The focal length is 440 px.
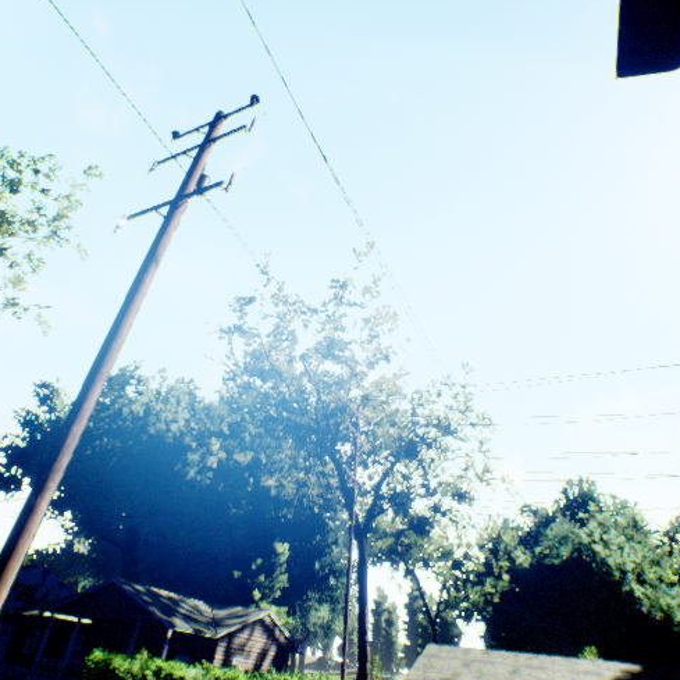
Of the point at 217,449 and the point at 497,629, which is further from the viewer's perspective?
the point at 497,629

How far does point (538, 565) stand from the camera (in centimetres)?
5407

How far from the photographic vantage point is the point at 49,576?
54999 mm

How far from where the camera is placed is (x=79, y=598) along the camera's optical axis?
1131 inches

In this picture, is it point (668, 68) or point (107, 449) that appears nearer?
point (668, 68)

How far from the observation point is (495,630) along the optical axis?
5878 cm

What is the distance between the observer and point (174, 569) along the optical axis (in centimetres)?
5503

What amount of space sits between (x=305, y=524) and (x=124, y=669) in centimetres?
4528

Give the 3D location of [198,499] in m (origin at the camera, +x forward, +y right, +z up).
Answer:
(48.67, -16.03, -17.82)

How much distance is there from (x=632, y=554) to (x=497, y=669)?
3517 cm

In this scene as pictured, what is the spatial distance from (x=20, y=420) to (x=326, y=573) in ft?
149

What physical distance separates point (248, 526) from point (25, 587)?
92.4 ft

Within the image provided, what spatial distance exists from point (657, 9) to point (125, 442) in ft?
204

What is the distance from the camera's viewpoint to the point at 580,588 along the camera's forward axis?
4654cm

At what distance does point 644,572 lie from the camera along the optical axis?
51261 mm

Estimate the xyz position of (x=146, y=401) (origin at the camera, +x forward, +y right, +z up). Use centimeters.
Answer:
(6082, -2741, -864)

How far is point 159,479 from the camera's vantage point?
178ft

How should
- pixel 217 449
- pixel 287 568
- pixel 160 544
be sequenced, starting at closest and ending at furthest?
pixel 217 449
pixel 160 544
pixel 287 568

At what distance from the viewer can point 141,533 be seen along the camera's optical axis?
181 feet

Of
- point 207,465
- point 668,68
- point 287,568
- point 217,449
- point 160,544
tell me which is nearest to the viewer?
point 668,68

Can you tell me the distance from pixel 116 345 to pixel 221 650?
31.6 meters

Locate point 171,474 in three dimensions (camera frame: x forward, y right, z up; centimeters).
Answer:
(5190, -2030, -1611)

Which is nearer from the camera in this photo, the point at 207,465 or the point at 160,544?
the point at 207,465
